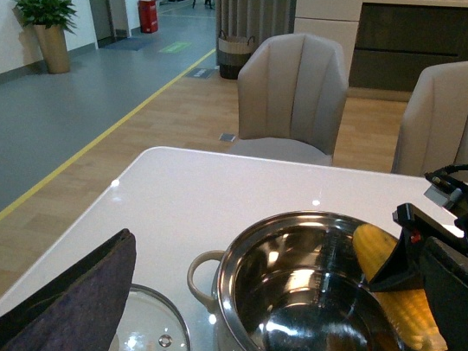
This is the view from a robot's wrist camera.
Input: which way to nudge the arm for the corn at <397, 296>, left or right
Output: Confirmed: right.
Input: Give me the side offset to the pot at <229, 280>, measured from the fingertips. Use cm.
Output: I'd say 2.5 cm to the left.
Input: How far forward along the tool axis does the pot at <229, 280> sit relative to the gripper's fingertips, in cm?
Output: 18.0 cm ahead.
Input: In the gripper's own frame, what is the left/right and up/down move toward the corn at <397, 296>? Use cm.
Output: It's 11.9 cm to the right and 16.5 cm down.
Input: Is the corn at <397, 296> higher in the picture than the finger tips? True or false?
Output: False.
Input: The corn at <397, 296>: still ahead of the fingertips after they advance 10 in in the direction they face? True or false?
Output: false
